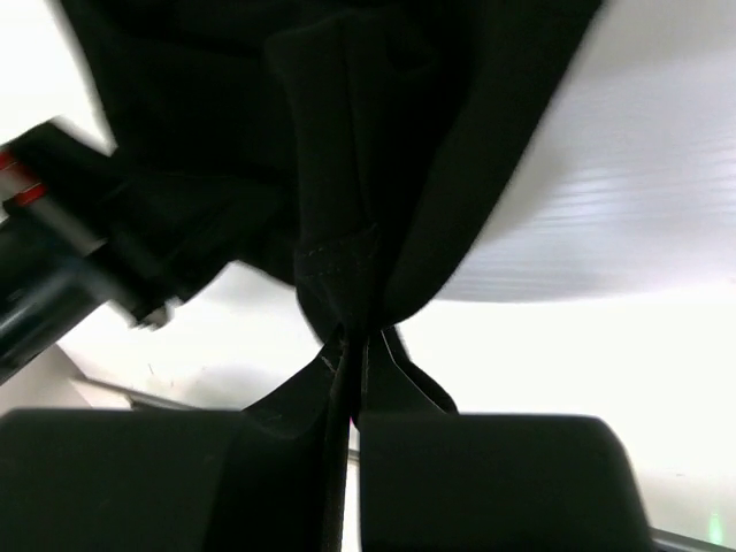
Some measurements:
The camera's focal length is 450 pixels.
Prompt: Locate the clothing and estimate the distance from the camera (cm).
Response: (x=345, y=138), 12.5 cm

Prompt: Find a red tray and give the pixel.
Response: I'd need a view that shows the red tray, and this one doesn't.

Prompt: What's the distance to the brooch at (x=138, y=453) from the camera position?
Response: No brooch in view, so I can't say.

